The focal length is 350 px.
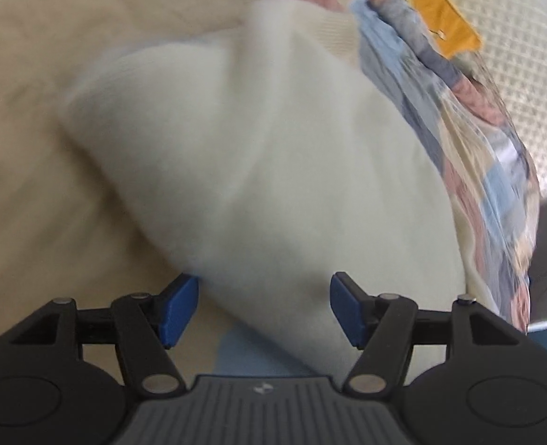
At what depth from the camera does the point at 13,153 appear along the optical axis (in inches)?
4.96

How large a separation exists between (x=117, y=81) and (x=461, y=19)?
1.216 metres

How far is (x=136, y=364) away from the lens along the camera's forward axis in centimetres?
6.7

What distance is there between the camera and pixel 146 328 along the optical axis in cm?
8.4

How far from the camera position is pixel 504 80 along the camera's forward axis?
1083 mm

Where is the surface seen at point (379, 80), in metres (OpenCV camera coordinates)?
(0.181, -0.238, 0.541)

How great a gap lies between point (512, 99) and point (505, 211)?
1.882 ft

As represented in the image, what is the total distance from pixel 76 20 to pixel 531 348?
27.3 cm

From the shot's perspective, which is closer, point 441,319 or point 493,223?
point 441,319

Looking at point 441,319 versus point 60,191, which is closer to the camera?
point 441,319

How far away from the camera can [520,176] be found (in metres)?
1.028

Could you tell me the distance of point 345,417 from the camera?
5.3 cm

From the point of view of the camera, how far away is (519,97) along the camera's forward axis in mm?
1103

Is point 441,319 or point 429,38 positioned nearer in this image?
point 441,319

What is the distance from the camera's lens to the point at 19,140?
0.129 m

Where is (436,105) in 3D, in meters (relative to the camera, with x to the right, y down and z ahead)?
(0.391, -0.273, 0.742)

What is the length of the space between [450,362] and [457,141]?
2.793 ft
